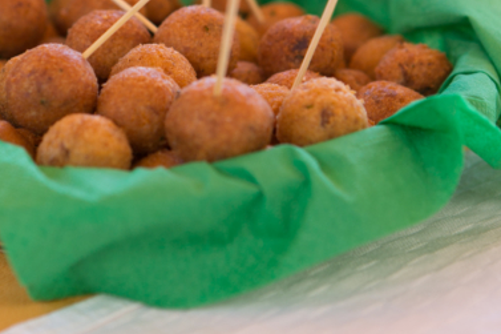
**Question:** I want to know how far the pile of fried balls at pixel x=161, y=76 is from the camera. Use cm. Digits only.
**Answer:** 36.1

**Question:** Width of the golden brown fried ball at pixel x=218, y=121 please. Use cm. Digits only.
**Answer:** 3.0

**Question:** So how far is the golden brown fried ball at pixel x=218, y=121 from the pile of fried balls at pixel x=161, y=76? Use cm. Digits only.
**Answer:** 3.4

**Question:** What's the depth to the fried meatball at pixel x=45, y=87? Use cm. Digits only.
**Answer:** 35.8

